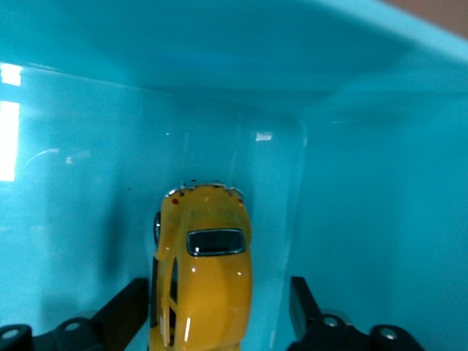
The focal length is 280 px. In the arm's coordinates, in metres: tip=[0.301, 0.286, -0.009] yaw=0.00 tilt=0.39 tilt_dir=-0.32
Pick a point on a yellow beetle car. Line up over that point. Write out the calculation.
Yellow beetle car: pixel (201, 267)
Spot straight below the gripper: (218, 285)
Gap right in the image ~ -0.020 m
Gap up in the image ~ 0.040 m
Image right, in the arm's axes = (cos(yaw), sin(yaw)) = (cos(0.00), sin(0.00)) = (1.000, 0.000)
Image up, in the arm's axes = (-sin(yaw), cos(yaw)) = (0.000, 1.000)
Move = gap right * image right + gap up * image up = -0.020 * (1.000, 0.000) + 0.040 * (0.000, 1.000) = (-0.020, 0.040) m
New position = tip + move = (0.301, 0.286) + (-0.020, 0.040) = (0.281, 0.326) m
Distance to move = sqrt((-0.020)**2 + 0.040**2) = 0.045 m
Lined up to begin with (within 0.02 m)? 0.045 >= 0.02, so no
